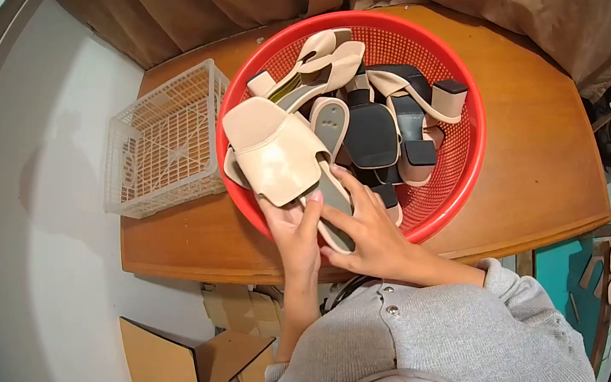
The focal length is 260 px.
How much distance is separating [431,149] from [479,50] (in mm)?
489

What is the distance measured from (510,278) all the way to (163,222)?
32.35 inches

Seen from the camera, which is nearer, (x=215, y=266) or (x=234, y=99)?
(x=234, y=99)

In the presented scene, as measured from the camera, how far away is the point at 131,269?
2.291 ft

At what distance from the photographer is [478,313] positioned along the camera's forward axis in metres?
0.185

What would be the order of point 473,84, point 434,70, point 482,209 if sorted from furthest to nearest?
point 482,209 → point 434,70 → point 473,84

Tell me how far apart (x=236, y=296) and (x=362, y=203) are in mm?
1153

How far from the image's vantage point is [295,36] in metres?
0.470

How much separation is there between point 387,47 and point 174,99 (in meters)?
0.602

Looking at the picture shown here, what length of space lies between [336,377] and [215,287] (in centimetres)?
124.5

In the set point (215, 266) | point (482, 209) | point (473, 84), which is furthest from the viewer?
point (215, 266)

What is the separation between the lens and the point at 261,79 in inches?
17.78

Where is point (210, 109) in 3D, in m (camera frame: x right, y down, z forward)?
(-0.220, -0.180, 0.556)

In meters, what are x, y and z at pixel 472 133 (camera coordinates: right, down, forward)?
(0.263, -0.090, 0.349)

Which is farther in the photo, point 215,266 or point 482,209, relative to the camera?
point 215,266

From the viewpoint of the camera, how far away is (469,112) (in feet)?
1.180

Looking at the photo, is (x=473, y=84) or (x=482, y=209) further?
(x=482, y=209)

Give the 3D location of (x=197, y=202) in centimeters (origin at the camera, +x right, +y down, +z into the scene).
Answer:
(-29.9, 3.4, 68.2)

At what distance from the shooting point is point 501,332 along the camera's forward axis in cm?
15.9

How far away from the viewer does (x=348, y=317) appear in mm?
238

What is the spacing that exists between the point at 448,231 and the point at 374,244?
32.0cm

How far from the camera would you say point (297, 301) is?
1.004ft

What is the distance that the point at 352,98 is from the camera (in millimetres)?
493
